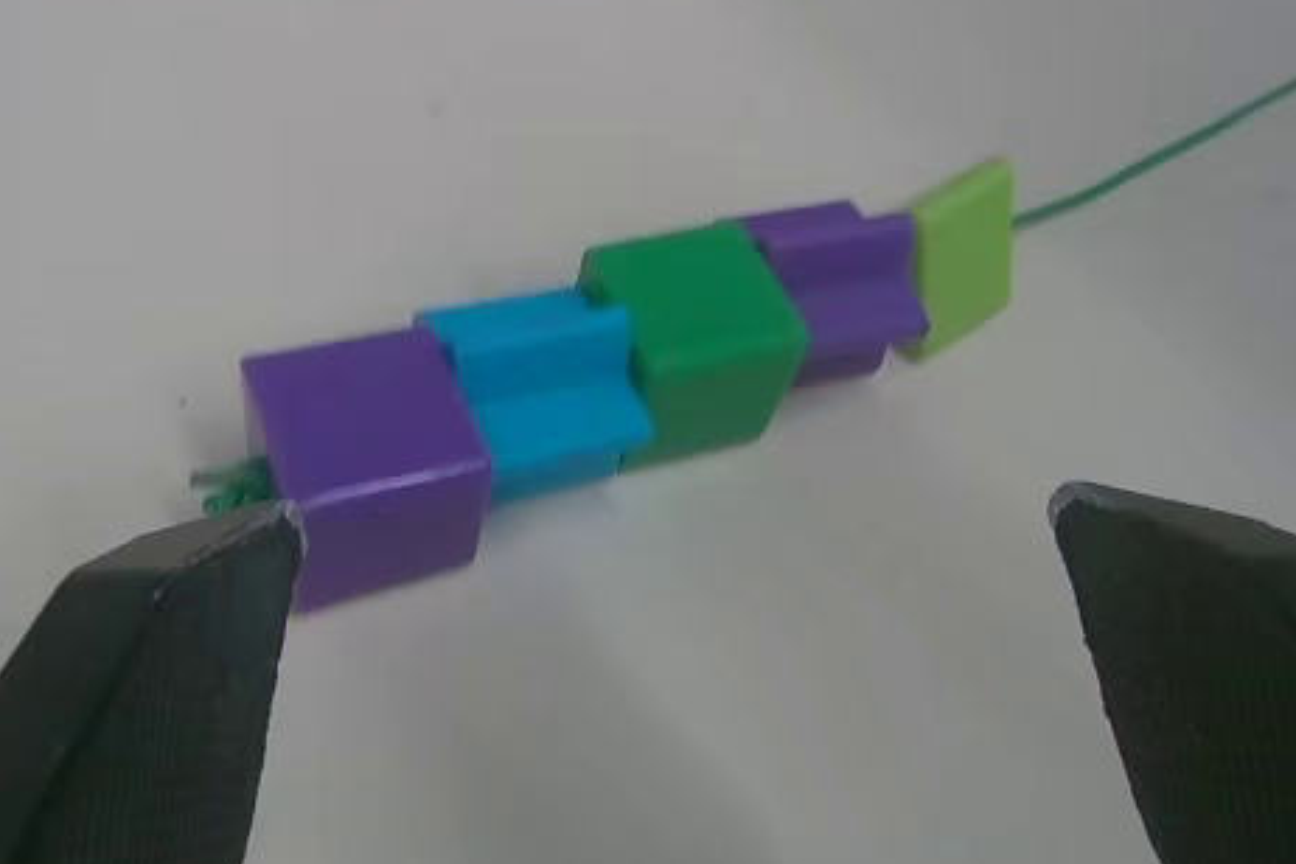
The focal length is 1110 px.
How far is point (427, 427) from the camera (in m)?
0.162
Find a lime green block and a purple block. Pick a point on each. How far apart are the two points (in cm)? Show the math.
Lime green block: pixel (722, 340), depth ≈ 18.3 cm
Purple block: pixel (360, 419), depth ≈ 16.1 cm
Gap across the image ≈ 5.7 cm
Depth gap = 18.3 - 16.1 = 2.2 cm
Total distance = √(gap across the image² + depth gap²) = √(5.7² + 2.2²) = 6.1 cm
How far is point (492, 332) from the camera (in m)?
0.176
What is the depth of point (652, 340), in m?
0.181
